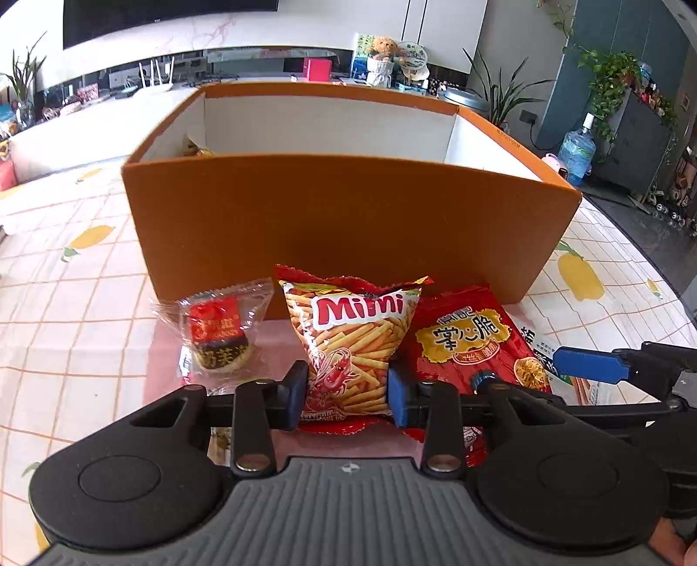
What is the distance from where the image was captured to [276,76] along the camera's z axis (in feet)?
4.620

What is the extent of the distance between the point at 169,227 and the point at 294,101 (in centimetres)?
21.9

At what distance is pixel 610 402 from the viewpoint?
19.4 centimetres

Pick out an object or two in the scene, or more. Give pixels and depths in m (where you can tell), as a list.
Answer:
- orange box [348,217]: 0.166 m
- clear-wrapped pastry [218,335]
- Mimi bag [353,348]: 0.139 m

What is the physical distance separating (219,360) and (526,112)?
2554 millimetres

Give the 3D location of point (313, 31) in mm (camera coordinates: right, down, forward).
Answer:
(-189, -1343, 1282)

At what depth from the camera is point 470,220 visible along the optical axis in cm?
18.3

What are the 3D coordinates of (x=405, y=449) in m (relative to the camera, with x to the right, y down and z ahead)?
(0.030, 0.086, 0.161)

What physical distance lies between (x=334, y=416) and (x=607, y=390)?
0.229 m

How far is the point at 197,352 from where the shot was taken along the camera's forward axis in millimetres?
148

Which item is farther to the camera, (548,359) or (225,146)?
(225,146)

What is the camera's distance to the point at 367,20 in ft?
4.193

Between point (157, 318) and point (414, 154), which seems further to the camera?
point (414, 154)

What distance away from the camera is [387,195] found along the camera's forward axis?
0.526 ft

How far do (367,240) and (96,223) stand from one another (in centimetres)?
29.3

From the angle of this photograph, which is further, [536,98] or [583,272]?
[536,98]

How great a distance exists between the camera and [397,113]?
322 millimetres

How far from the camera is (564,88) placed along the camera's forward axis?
1.696 meters
